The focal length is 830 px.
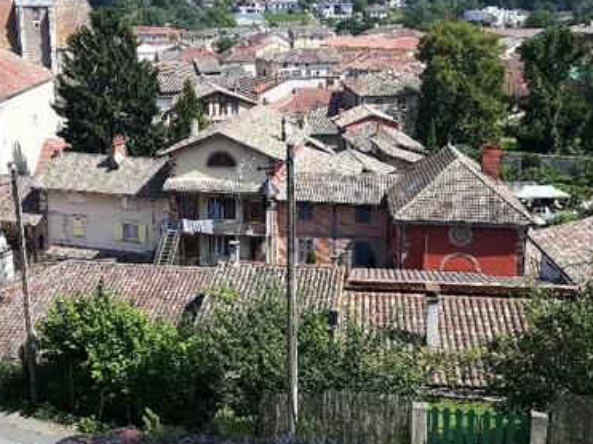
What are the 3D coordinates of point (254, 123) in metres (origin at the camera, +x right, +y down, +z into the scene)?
(-1.77, -4.17, 35.23)

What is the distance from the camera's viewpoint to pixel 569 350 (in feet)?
44.5

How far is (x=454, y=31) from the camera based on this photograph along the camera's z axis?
2492 inches

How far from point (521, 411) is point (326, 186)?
62.3ft

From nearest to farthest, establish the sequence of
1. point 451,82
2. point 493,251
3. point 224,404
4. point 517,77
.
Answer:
point 224,404 → point 493,251 → point 451,82 → point 517,77

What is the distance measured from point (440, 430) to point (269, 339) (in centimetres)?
325

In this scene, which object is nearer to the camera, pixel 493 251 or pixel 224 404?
pixel 224 404

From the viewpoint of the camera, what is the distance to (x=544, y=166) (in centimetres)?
5664

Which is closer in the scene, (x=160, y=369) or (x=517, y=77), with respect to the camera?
(x=160, y=369)

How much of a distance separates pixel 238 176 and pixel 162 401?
1758cm

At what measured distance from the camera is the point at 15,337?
2163 cm

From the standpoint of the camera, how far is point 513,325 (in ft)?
64.1

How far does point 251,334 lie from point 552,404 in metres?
5.08

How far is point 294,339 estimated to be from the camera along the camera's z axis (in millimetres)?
13359

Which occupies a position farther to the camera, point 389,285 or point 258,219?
point 258,219

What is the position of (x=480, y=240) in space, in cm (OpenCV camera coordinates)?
(626, 62, 2869)

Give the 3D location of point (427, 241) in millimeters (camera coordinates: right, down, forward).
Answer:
(4504, 685, 28880)

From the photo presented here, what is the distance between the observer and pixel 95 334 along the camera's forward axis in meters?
16.5

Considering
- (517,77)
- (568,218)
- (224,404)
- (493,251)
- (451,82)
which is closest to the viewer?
(224,404)

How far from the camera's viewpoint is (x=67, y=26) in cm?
6428

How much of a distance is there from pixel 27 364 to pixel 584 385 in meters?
11.4

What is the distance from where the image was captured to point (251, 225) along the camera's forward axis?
108 ft

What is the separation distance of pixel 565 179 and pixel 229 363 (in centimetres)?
4453
